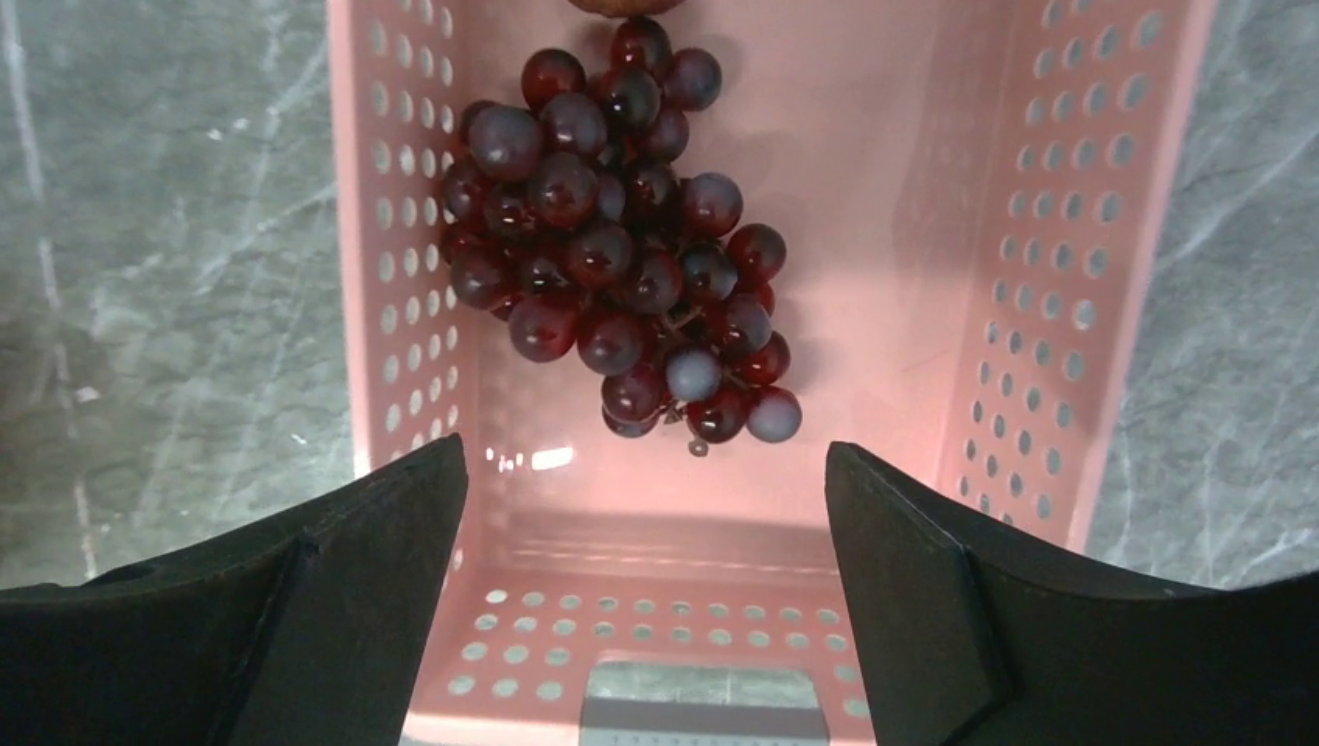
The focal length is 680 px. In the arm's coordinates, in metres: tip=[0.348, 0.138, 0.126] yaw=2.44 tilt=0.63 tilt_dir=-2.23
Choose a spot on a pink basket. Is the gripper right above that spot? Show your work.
Pink basket: at (941, 132)
Where the gripper would land: (661, 377)
Error right in the picture ≈ 0.100 m
Error up in the picture ≈ 0.079 m
Picture right, in the arm's axes = (cos(yaw), sin(yaw)) = (cos(2.44), sin(2.44)) = (-0.764, 0.645)
Picture up, in the arm's axes = (-sin(yaw), cos(yaw)) = (-0.645, -0.764)
Move = error right · picture right + error up · picture up = 0.100 · (-0.764, 0.645) + 0.079 · (-0.645, -0.764) = (-0.127, 0.004) m
Target = tip + move = (0.348, 0.138) + (-0.127, 0.004) = (0.221, 0.142) m
Length of the move = √((-0.127)² + 0.004²) = 0.127 m
Lined up (within 0.02 m)? 0.127 ≥ 0.02, so no
